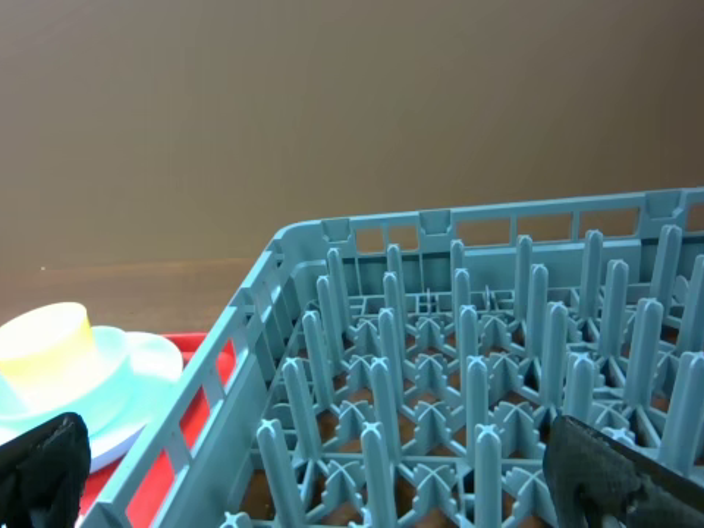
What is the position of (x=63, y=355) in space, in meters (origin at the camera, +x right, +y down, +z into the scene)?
(-0.214, 0.068, 0.336)

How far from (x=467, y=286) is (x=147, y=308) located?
0.383 meters

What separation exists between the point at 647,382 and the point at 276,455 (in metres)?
0.244

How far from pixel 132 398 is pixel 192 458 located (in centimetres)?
14.0

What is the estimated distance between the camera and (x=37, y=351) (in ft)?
1.067

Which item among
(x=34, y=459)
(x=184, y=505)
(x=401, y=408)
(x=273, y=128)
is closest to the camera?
(x=34, y=459)

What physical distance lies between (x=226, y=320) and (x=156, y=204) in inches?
16.65

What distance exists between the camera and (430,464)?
303 millimetres

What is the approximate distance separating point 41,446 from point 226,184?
59.9 centimetres

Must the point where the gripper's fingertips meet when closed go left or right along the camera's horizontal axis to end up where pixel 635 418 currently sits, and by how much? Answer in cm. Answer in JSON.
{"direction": "right", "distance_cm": 19.2}

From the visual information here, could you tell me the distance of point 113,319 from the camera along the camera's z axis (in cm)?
55.8

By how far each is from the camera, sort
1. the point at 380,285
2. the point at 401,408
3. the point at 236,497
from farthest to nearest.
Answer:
the point at 380,285 > the point at 401,408 > the point at 236,497

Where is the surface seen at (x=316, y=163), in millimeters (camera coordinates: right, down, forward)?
(-48, -131, 618)

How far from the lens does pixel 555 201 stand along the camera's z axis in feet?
1.422

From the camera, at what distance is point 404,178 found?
611 mm

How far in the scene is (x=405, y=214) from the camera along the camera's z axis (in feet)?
1.503

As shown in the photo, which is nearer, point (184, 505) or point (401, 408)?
point (184, 505)

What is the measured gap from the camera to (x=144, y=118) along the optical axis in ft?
2.028

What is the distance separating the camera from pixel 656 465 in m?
0.075

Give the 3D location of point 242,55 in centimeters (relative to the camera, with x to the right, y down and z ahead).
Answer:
(-13.4, -25.6, 57.1)

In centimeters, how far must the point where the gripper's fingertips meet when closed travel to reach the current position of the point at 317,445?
23.5

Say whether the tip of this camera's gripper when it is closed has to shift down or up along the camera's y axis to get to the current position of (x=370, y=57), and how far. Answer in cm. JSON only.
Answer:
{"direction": "up", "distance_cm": 27.6}

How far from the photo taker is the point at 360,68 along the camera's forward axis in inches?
22.18

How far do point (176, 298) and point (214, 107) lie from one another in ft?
0.821

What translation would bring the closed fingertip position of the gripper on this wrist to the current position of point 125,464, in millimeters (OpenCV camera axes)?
(-97, 57, 115)

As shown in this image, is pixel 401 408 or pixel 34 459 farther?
pixel 401 408
